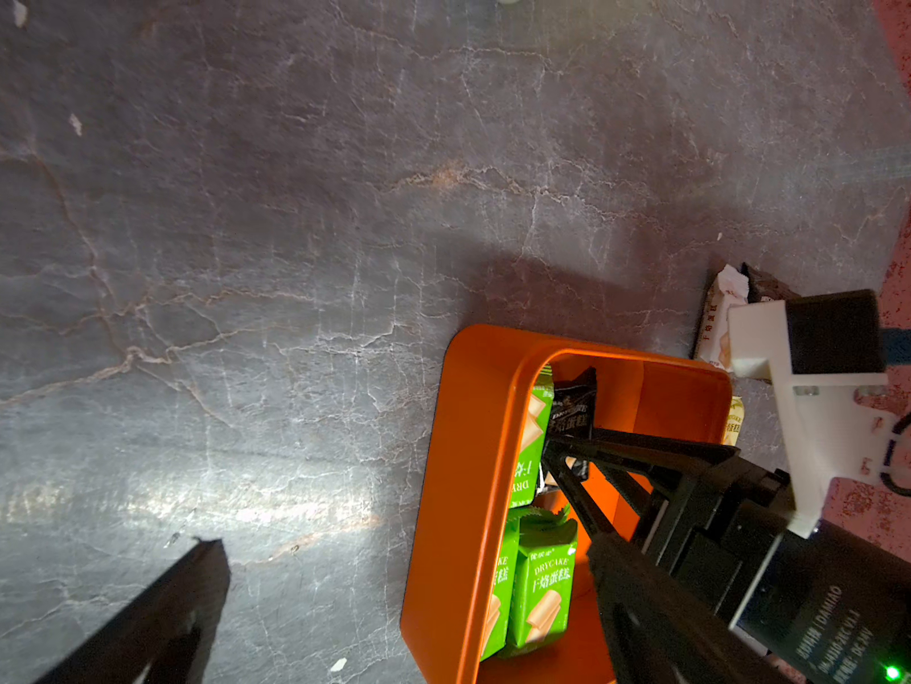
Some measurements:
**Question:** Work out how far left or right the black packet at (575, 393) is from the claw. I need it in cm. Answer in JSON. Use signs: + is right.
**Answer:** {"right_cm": 9.6}

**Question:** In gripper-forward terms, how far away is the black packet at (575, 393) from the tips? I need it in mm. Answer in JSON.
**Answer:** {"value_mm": 124}

